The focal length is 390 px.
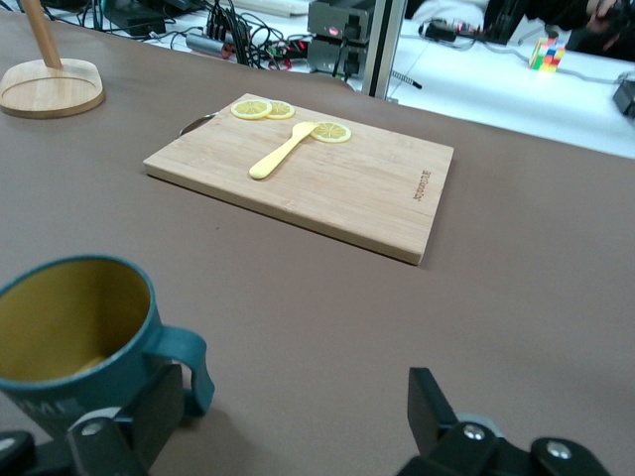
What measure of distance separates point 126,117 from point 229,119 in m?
0.155

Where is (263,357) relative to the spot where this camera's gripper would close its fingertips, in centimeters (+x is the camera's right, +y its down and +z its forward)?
(-3.3, 2.5, 12.6)

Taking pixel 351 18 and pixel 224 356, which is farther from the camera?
pixel 351 18

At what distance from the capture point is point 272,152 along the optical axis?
483 mm

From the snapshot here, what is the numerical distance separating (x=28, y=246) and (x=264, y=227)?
21.8 centimetres

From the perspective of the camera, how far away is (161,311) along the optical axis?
1.024 ft

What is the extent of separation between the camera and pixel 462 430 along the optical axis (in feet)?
0.345

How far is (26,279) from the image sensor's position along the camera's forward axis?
207 millimetres

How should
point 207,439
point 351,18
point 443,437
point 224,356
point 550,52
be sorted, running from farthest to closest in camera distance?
point 550,52
point 351,18
point 224,356
point 207,439
point 443,437

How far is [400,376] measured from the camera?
11.39 inches

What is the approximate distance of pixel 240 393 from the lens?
10.57 inches

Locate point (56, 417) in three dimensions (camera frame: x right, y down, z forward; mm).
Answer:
(-127, 85, 184)

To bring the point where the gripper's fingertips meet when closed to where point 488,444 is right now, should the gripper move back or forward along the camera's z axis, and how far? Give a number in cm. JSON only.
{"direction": "back", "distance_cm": 6.5}

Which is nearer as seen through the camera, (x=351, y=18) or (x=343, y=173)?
(x=343, y=173)

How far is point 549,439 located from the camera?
0.099 metres

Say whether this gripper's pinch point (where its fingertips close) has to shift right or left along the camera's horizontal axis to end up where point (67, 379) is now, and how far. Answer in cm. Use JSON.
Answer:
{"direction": "left", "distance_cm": 10.0}

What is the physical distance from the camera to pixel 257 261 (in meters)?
0.364

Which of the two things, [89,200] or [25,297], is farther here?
[89,200]

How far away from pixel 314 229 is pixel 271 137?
0.581 ft

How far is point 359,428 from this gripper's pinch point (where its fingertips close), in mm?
119

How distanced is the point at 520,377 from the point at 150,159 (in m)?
0.434

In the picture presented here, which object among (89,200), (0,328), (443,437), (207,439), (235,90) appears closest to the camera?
(443,437)

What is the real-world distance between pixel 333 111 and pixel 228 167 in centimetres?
22.9

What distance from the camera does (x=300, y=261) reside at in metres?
0.369

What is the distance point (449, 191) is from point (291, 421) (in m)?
0.343

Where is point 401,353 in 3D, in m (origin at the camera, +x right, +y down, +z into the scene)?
(0.064, 0.088, 0.304)

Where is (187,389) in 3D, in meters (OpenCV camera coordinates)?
(-0.086, 0.095, 0.246)
